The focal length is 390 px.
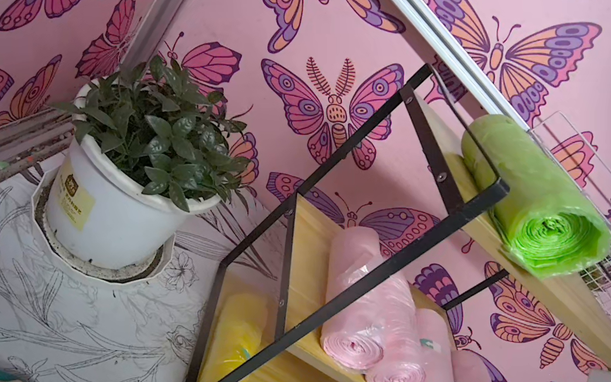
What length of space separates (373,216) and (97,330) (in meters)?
0.502

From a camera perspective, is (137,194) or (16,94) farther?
(16,94)

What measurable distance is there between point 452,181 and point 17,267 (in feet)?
1.303

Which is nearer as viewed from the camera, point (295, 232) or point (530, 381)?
point (295, 232)

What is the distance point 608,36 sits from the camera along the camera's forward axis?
585mm

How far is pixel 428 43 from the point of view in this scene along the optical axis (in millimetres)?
619

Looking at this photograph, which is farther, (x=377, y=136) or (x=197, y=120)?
(x=377, y=136)

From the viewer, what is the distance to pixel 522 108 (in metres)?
0.639

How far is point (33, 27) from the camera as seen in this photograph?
1.414ft

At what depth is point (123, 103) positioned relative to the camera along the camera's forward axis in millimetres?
346

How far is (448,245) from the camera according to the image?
74.6 cm

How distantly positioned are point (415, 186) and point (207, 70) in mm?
413

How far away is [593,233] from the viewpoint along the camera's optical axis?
9.61 inches

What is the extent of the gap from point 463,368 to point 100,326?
1.250 ft

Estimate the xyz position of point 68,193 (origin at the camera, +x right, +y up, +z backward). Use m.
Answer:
(-0.234, -0.003, -0.385)

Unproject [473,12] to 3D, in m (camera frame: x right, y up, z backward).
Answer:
(0.248, 0.246, -0.602)

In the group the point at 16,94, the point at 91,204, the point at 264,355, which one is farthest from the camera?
the point at 16,94

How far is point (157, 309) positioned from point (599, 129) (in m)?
0.692

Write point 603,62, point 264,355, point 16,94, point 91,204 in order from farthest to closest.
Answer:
point 603,62 > point 16,94 > point 91,204 > point 264,355

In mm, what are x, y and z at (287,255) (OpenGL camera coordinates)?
(-20, -62, -398)

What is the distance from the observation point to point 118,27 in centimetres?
59.2

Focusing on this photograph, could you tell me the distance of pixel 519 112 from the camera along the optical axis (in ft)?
2.106

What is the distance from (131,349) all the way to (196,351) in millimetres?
68
